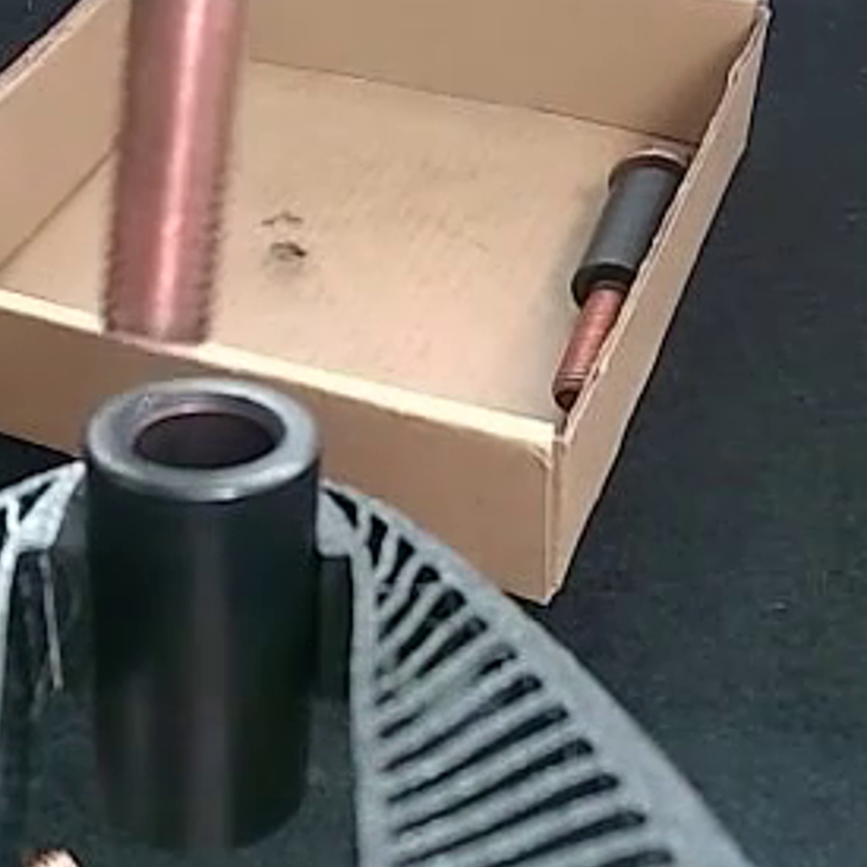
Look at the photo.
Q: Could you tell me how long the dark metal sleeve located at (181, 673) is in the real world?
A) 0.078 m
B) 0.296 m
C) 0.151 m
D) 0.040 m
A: D) 0.040 m
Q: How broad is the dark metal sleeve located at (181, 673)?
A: 0.019 m
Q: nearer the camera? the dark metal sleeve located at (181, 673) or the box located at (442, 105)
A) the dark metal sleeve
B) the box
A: A) the dark metal sleeve
